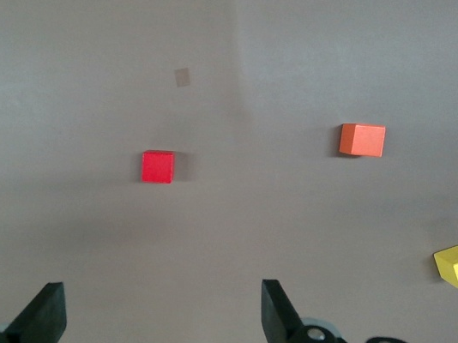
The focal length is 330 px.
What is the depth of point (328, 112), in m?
0.563
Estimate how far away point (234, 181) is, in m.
0.583
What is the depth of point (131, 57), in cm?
56.2
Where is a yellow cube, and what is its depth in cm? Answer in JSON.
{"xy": [445, 258], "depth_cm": 56.4}
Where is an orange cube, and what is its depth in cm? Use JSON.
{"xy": [361, 140], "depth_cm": 52.0}
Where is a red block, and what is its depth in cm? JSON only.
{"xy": [158, 162], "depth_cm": 54.1}
